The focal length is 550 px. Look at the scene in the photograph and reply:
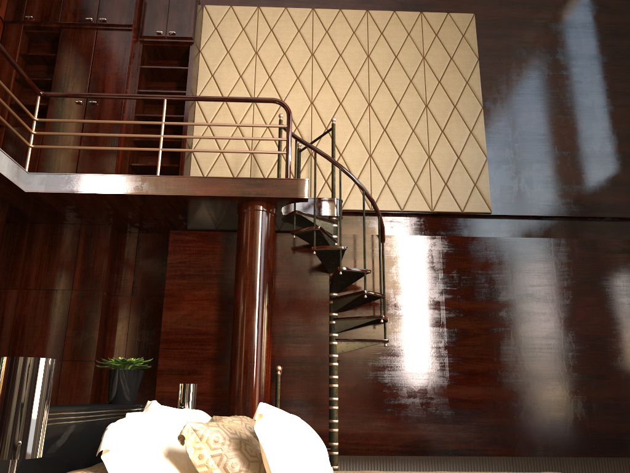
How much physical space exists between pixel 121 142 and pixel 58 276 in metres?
1.34

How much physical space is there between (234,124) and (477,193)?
8.33 ft

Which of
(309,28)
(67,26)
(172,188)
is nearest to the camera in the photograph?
(172,188)

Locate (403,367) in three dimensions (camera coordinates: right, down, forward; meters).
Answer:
(0.72, 1.06, 4.42)

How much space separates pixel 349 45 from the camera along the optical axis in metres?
5.92

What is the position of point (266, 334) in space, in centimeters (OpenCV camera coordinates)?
(-37, 74, 412)

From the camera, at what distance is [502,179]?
556 cm

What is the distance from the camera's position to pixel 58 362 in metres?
4.63

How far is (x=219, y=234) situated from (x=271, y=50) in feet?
7.68

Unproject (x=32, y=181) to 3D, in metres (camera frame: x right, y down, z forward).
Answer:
(-2.20, -0.43, 4.25)

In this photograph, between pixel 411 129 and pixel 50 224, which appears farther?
pixel 411 129

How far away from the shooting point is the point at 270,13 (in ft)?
19.7

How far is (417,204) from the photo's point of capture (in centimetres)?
542

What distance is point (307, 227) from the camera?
4335 millimetres

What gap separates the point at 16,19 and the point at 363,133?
3575 millimetres

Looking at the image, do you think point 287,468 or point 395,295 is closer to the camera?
point 287,468

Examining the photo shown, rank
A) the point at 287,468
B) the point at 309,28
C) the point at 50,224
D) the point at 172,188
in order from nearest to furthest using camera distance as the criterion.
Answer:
the point at 287,468, the point at 172,188, the point at 50,224, the point at 309,28

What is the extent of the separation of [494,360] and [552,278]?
0.89 metres

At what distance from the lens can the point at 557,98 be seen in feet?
19.2

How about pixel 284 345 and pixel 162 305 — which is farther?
pixel 162 305

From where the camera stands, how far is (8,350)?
4656mm

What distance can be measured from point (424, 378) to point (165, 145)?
3266mm

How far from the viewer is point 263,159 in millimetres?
5503
